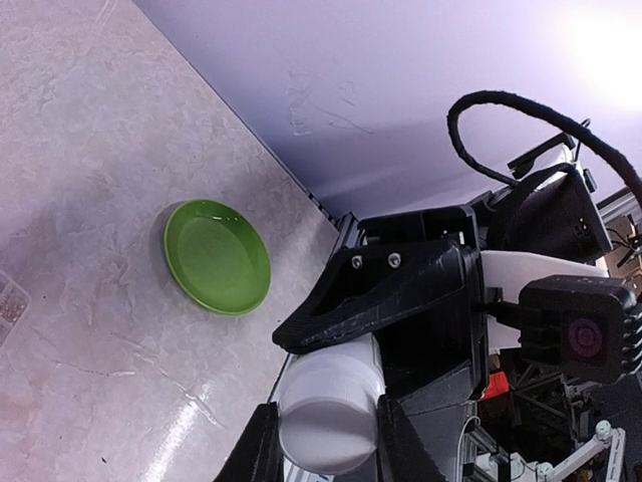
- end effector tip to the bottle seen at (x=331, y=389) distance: 0.6 in
